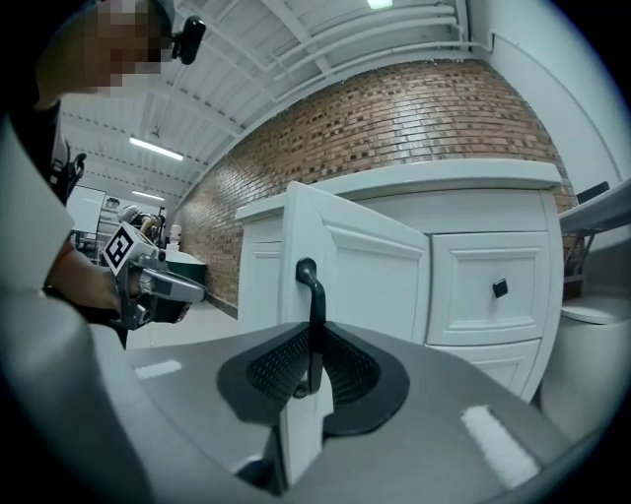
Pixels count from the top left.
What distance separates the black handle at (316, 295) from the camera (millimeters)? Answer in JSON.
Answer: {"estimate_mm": 105}
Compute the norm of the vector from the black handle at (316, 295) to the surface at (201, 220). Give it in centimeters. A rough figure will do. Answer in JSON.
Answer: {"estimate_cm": 302}
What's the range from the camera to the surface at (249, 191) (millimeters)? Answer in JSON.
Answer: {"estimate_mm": 1474}
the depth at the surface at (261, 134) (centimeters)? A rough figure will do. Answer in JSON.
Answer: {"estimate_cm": 156}
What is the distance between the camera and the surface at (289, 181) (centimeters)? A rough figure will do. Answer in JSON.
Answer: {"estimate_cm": 116}
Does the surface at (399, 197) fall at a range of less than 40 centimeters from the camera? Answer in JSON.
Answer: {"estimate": true}
